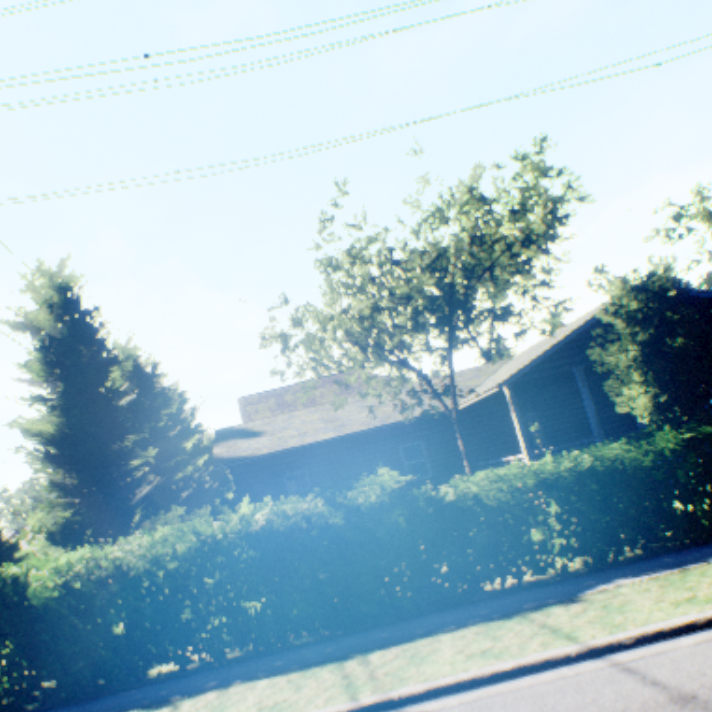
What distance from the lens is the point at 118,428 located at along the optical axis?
16071mm

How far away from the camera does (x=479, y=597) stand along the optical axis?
1072 cm

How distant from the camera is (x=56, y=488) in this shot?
15037 millimetres

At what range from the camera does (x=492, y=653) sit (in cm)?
724

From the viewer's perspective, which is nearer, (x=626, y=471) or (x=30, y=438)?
(x=626, y=471)

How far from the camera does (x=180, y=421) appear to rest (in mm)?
29716

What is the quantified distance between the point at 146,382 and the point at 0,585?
16.3 m

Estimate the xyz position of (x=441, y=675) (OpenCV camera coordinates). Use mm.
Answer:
(990, 3770, 6781)

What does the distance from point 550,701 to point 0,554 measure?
5368 centimetres

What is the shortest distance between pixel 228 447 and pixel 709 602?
66.8ft

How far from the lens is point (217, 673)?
8.73 metres

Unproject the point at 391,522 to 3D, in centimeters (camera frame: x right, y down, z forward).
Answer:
(57, 292, 1019)

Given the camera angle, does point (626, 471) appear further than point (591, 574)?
Yes

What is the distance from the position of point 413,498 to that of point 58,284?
484 inches

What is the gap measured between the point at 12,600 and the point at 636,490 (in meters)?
11.2

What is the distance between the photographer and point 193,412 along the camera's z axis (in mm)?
40444

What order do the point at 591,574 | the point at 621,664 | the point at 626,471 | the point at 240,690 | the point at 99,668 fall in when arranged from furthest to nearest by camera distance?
the point at 626,471, the point at 591,574, the point at 99,668, the point at 240,690, the point at 621,664

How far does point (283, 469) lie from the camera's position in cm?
2450

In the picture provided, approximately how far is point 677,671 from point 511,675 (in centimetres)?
159

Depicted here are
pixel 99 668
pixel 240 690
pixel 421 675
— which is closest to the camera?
pixel 421 675

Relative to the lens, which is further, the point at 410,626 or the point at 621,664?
the point at 410,626

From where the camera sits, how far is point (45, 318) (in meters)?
16.5

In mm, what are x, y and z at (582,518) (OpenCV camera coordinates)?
(3820, 2901, 10744)
